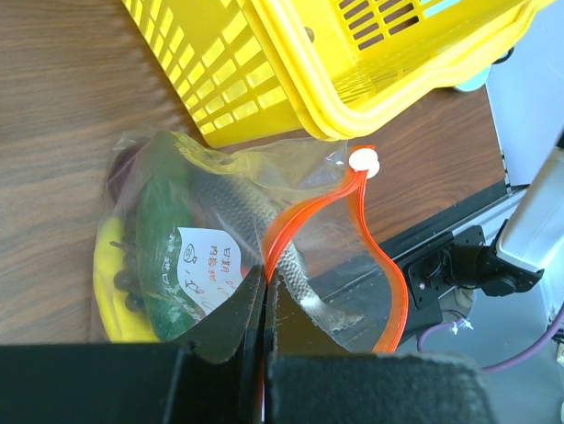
In this picture, how far from the camera is the yellow banana? Roughly is fine. Not visible? Then just say "N/A". 292 millimetres
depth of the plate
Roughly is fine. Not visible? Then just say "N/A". N/A
